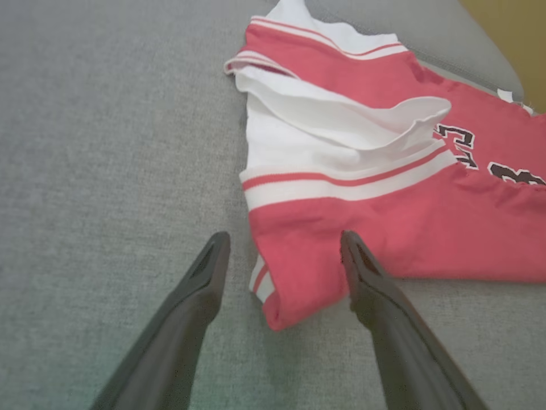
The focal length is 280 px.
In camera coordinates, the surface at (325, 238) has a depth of 11.9 cm.
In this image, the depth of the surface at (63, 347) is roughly 9.6 cm.
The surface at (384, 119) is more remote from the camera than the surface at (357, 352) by 4.3 cm.
